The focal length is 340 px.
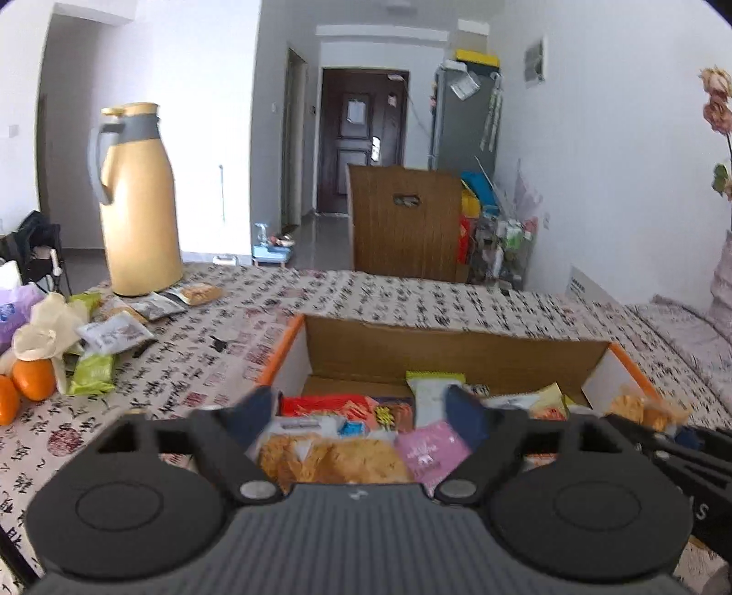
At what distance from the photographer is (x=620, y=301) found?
98.1 centimetres

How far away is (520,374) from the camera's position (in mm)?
313

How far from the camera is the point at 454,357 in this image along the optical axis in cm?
31.3

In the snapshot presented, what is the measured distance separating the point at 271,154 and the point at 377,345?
9.893 feet

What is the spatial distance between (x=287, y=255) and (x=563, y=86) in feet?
7.613

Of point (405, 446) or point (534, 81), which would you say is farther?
point (534, 81)

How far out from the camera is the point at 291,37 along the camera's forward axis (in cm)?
258.9

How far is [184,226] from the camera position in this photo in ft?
8.588

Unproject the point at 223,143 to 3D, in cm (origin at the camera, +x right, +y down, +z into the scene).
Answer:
(-106.8, -127.3, 229.9)

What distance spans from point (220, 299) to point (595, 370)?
0.502m

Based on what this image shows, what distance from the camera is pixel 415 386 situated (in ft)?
0.987

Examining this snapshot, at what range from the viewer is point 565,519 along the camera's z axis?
1.72 inches

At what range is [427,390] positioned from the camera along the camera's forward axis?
0.950 ft

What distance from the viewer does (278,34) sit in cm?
229.6

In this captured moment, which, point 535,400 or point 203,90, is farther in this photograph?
point 203,90

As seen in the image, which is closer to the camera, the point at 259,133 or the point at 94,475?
the point at 94,475

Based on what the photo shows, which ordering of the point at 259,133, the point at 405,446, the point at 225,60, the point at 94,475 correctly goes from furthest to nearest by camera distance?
the point at 259,133
the point at 225,60
the point at 405,446
the point at 94,475

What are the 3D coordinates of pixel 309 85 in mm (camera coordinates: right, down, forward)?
(-615, -2655, 3477)

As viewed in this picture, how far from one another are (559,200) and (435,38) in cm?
325.5

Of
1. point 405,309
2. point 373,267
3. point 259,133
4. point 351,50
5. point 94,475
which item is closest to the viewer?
point 94,475

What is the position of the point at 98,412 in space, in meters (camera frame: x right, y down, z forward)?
(-0.251, 0.101, 0.245)

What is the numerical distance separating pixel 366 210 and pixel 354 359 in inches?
31.19

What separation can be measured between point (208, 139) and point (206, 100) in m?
0.338
